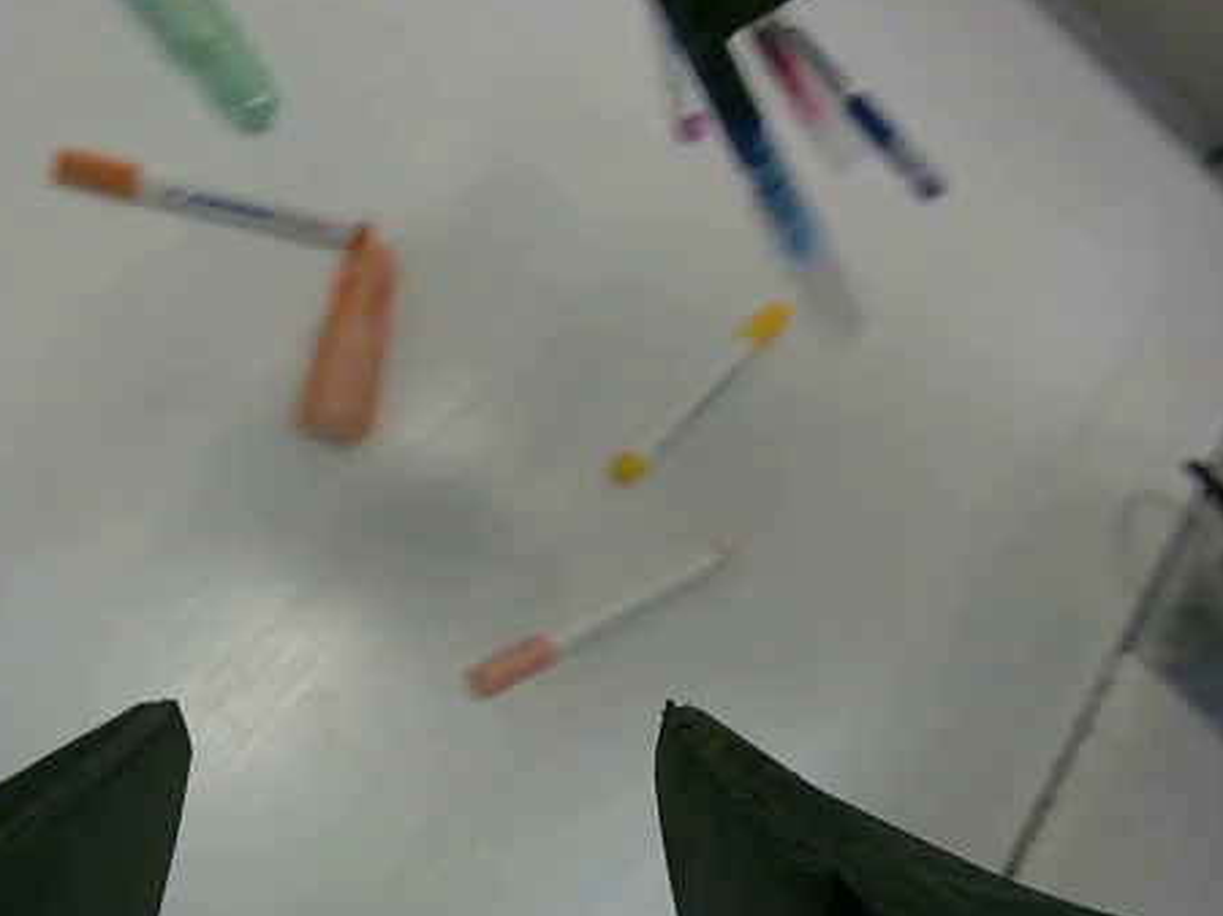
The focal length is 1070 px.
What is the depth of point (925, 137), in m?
0.55
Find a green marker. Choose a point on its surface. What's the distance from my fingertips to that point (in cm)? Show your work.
Where the fingertips would meet: pixel (410, 731), depth ≈ 14.9 cm
Green marker: pixel (221, 47), depth ≈ 43.0 cm
Ahead = object depth − fingertip depth = 43.0 − 14.9 = 28.1 cm
Right of the fingertips ≈ -9.0 cm
Down from the fingertips ≈ -24.2 cm
Straight-line distance = √(ahead² + right² + down²) = √(28.1² + (-9.0)² + (-24.2)²) = 38.2 cm
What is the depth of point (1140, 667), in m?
0.50
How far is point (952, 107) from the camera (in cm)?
56.4
